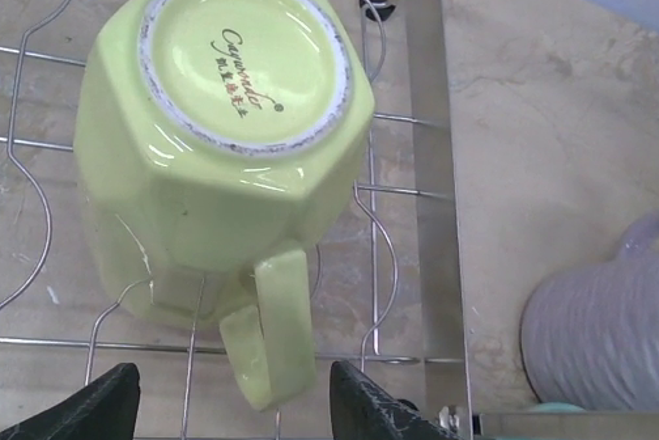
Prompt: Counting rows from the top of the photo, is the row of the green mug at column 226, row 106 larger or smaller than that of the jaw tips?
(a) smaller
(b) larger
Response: a

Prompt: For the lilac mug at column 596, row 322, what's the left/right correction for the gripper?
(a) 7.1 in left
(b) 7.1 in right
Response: b

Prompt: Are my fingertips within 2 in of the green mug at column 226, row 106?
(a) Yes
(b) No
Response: b

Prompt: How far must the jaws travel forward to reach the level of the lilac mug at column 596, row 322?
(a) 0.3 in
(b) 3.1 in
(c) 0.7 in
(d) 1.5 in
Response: b

